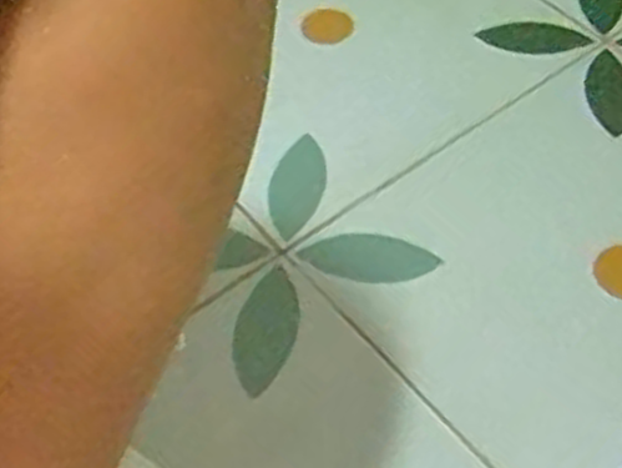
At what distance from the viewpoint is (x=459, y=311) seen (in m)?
0.594

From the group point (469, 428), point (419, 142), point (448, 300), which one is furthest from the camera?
point (419, 142)

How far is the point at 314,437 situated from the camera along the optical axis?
0.545 meters

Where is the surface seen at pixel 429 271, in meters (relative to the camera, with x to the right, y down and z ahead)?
(0.074, 0.023, 0.614)

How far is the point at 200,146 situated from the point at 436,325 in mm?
342

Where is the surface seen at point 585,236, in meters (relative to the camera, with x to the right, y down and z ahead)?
(0.173, 0.002, 0.614)

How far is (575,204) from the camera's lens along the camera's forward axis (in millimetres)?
635

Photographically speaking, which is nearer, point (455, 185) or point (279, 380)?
point (279, 380)

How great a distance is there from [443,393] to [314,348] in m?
0.078

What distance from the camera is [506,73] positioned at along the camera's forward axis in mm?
701

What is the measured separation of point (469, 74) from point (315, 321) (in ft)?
0.760

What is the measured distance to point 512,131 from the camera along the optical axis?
2.214 ft

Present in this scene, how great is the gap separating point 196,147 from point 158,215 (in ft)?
0.067

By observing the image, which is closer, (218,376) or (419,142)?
(218,376)

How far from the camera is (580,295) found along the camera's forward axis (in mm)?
594

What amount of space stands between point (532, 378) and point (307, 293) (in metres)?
0.142

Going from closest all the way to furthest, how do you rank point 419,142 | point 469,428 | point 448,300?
point 469,428
point 448,300
point 419,142

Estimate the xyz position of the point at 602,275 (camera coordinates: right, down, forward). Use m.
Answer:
(0.179, 0.026, 0.598)

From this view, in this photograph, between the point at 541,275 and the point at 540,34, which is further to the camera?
the point at 540,34

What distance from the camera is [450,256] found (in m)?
0.619

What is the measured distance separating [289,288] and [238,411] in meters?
0.087

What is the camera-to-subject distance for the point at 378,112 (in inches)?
27.77

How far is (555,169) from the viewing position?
0.654m
